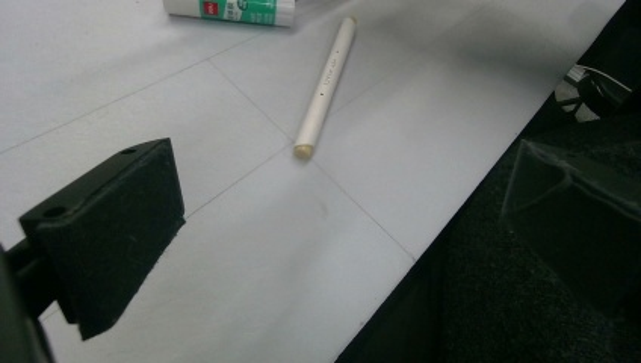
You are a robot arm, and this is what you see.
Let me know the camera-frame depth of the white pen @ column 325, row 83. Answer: It's 23.6cm away.
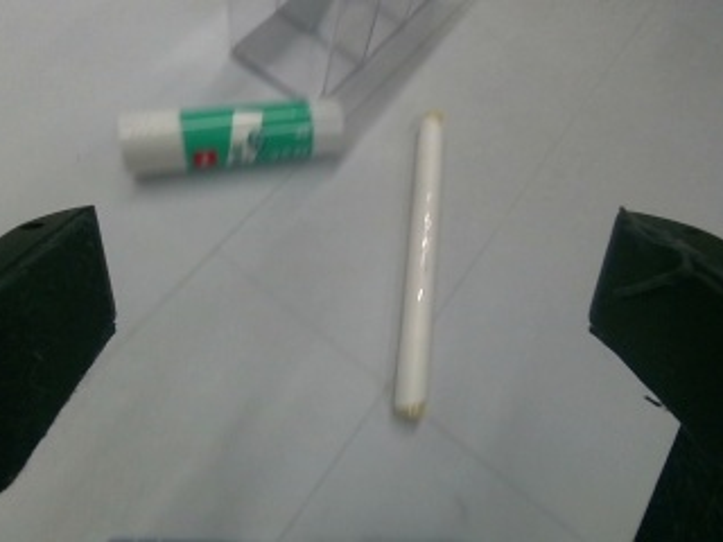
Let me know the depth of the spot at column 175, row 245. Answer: It's 20.4cm away.
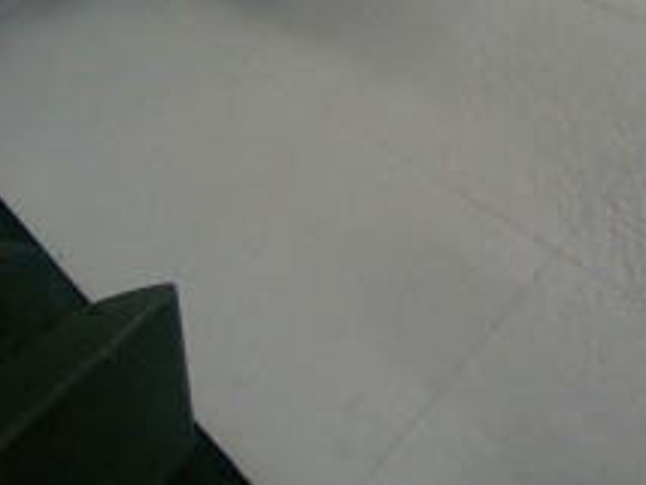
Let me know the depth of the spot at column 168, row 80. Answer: It's 30.4cm away.
